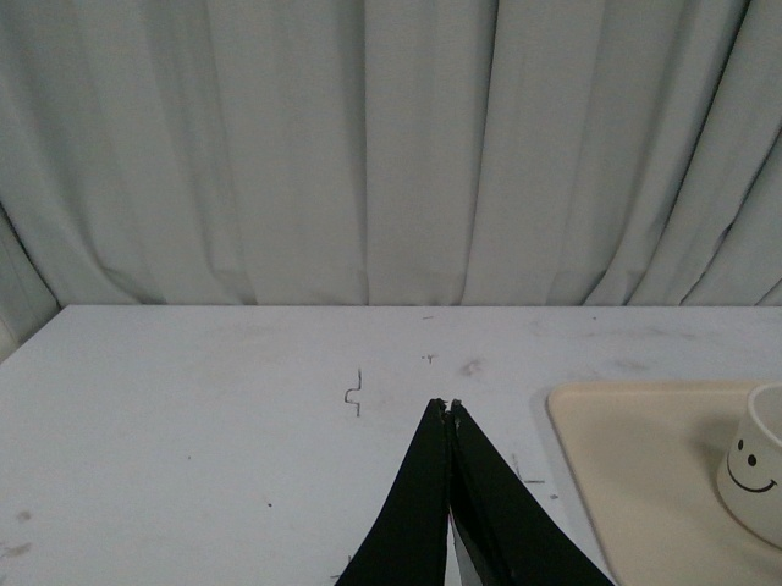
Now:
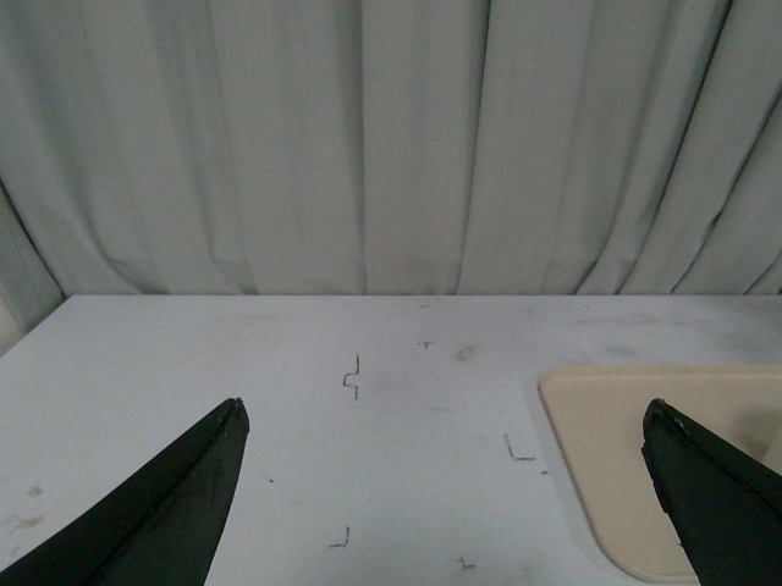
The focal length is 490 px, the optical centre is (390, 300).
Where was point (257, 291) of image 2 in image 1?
[256, 301]
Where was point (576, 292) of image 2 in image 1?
[583, 303]
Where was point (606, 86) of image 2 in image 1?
[616, 92]
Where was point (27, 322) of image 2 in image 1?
[21, 334]
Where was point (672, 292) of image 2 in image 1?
[682, 303]
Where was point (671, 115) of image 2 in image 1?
[683, 123]
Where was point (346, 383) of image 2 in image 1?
[348, 400]
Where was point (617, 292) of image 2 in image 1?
[626, 303]
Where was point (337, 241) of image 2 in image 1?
[339, 251]
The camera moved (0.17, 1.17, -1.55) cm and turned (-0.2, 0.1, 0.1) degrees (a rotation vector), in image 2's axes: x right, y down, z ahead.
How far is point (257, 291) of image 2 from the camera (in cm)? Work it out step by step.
Same point in image 1: (256, 301)
Lens distortion: small
Without the rotation = (256, 301) rotated by (0.2, -0.1, -0.1) degrees = (255, 300)
Parallax in y = 300 - 291 = 9 px, too small to triangulate
Estimated depth: about 63.4 cm
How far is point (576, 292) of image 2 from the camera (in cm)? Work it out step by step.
Same point in image 1: (583, 303)
Lens distortion: small
Without the rotation = (583, 303) rotated by (0.2, -0.1, -0.1) degrees = (582, 301)
Parallax in y = 301 - 292 = 9 px, too small to triangulate
Estimated depth: about 63.4 cm
